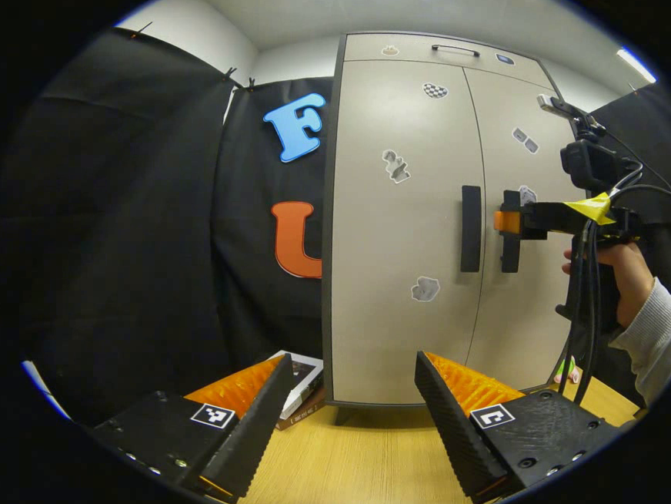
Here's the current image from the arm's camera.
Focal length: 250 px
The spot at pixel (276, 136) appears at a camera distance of 84 centimetres.
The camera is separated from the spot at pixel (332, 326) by 39 centimetres.
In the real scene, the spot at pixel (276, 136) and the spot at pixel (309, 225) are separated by 43 centimetres, point to point.
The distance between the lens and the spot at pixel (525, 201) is 31 centimetres.
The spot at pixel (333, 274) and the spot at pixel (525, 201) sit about 35 centimetres from each other.
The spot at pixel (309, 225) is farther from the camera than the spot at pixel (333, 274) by 45 centimetres.
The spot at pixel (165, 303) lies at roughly 60 centimetres from the camera.
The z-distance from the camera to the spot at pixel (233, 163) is 82 centimetres.
